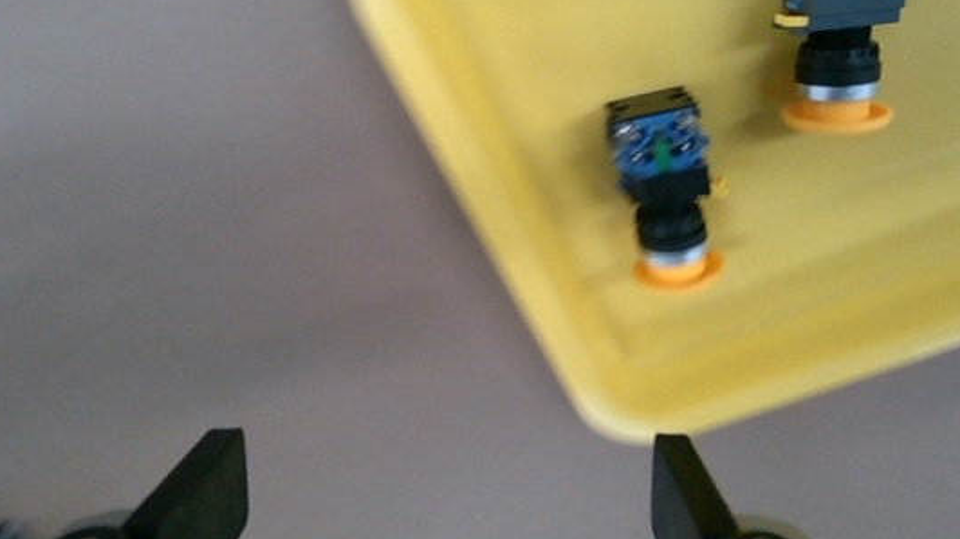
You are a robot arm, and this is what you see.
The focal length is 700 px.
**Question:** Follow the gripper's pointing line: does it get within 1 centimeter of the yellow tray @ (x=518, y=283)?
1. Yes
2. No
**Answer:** 2. No

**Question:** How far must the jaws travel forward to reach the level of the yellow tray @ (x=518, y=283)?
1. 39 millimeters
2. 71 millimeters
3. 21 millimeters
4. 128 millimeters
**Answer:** 4. 128 millimeters

